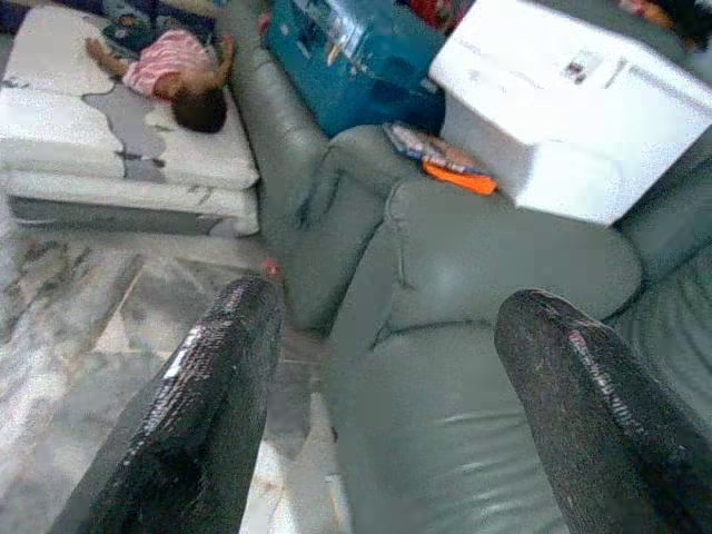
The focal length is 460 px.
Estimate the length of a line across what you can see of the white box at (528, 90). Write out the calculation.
Real span ~ 47.9 cm
Edges: (449, 39), (659, 175)
Span in the image = sqrt((659 - 449)**2 + (175 - 39)**2) = 250 px
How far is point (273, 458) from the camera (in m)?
0.875
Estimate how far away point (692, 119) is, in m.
0.797
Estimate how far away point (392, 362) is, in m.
0.649
